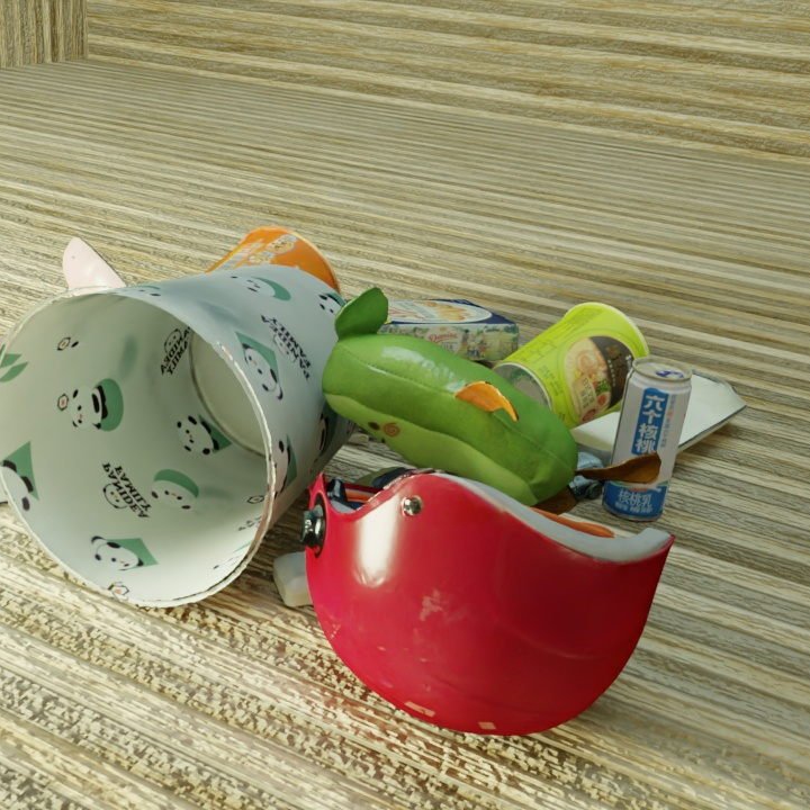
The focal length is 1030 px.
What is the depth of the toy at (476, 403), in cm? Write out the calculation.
Opposite edges: (350, 302), (649, 482)
Real span ≈ 25.2 cm
Span in the image = √((649 - 350)² + (482 - 302)²) = 349 px
Distance from the camera = focal length · real span / span in the image = 1030 · 25.2 / 349 = 74.4 cm
